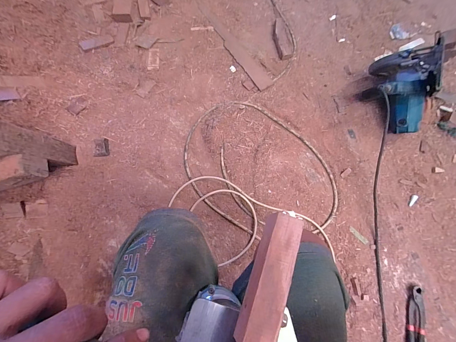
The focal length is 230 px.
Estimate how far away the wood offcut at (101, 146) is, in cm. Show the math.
Edges: (101, 138), (101, 156)
Physical size ≈ 5.7 cm
Apparent size = 156 - 138 = 18 px
Distance = focal length * physical size / apparent size = 230 * 5.7 / 18 = 72.8 cm
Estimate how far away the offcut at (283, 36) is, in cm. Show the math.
Edges: (276, 18), (288, 58)
Physical size ≈ 15.1 cm
Apparent size = sqrt((288 - 276)^2 + (58 - 18)^2) = 42 px
Distance = focal length * physical size / apparent size = 230 * 15.1 / 42 = 82.7 cm
